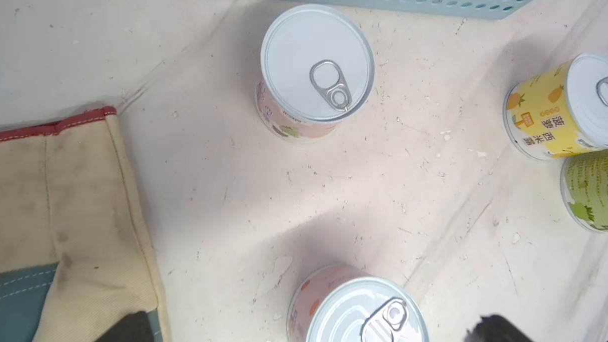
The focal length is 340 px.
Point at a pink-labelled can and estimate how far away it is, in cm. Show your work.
Position in the image: (316, 57)
Endpoints: (260, 66), (374, 80)
Apparent size = √((374 - 260)² + (80 - 66)²) = 115 px
Real size ≈ 7.4 cm
Distance = focal length × real size / apparent size = 340 × 7.4 / 115 = 21.9 cm
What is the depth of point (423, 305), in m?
0.263
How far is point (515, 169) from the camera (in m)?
0.308
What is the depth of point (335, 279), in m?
0.208
